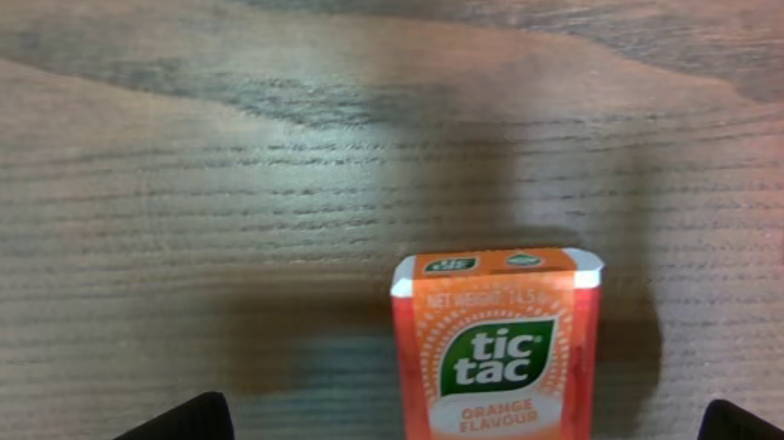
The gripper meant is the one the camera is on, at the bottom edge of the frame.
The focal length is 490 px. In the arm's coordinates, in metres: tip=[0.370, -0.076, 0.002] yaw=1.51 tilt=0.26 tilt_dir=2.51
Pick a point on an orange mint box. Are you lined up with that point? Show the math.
Orange mint box: pixel (492, 307)
Going straight down, the gripper lands at: (456, 427)
Error right in the image ≈ 0.006 m
Error up in the image ≈ 0.027 m
Image right, in the arm's axes = (cos(yaw), sin(yaw)) = (cos(1.51), sin(1.51)) = (0.061, 0.998)
Image up, in the arm's axes = (-sin(yaw), cos(yaw)) = (-0.998, 0.061)
Move = error right × image right + error up × image up = 0.006 × (0.061, 0.998) + 0.027 × (-0.998, 0.061) = (-0.027, 0.008) m
Target = tip + move = (0.370, -0.076) + (-0.027, 0.008) = (0.343, -0.068) m
Length of the move = √((-0.027)² + 0.008²) = 0.028 m
Lined up (within 0.02 m)? 0.028 ≥ 0.02, so no
